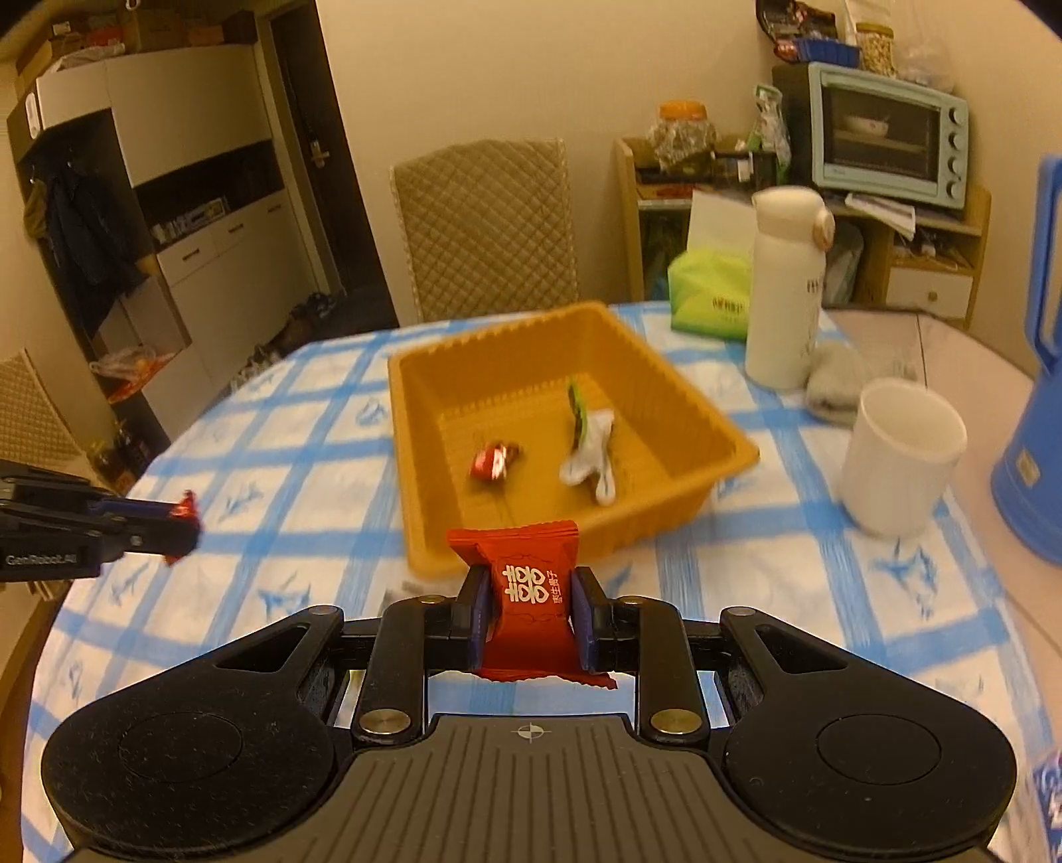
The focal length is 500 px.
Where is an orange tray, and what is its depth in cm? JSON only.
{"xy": [462, 393], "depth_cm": 48.6}
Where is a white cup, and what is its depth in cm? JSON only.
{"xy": [905, 477], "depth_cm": 24.9}
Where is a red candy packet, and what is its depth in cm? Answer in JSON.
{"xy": [532, 561], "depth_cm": 13.1}
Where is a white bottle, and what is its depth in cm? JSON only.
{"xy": [794, 223], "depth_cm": 33.2}
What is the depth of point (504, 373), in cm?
48.8
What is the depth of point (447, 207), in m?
1.105
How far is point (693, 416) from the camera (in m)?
0.337
